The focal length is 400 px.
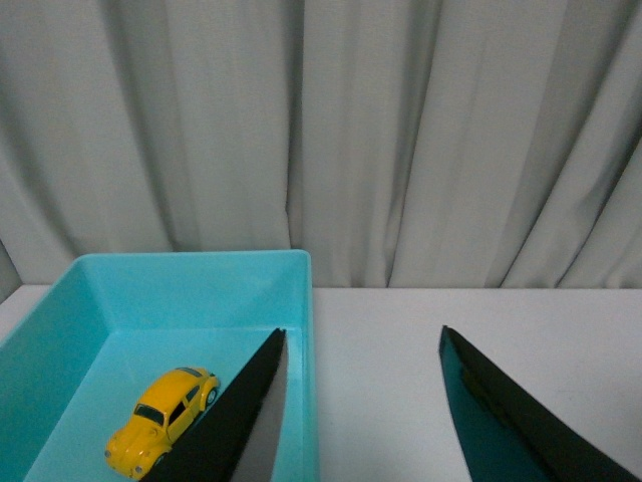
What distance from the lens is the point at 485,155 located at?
41.7cm

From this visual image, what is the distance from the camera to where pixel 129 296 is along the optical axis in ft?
1.443

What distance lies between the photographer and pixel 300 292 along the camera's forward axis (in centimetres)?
44.2

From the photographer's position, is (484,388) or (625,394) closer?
(484,388)

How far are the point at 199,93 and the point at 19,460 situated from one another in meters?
0.346

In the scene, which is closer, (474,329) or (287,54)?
(287,54)

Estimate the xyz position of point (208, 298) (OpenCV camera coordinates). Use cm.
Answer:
(-12.5, 5.8, 44.5)

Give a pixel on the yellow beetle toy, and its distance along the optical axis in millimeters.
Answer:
[161,420], 320 millimeters

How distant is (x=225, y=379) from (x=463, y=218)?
12.61 inches

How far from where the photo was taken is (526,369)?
43.1cm

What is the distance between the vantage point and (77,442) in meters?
0.344

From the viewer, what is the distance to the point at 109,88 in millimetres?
374

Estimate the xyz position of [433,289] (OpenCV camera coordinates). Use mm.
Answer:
(153, 58, 542)

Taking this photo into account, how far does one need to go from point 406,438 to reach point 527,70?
0.354 meters

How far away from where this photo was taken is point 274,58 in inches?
14.45

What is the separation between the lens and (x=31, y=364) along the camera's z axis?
332 millimetres

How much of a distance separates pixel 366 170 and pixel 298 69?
0.406 feet

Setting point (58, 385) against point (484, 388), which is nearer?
point (484, 388)
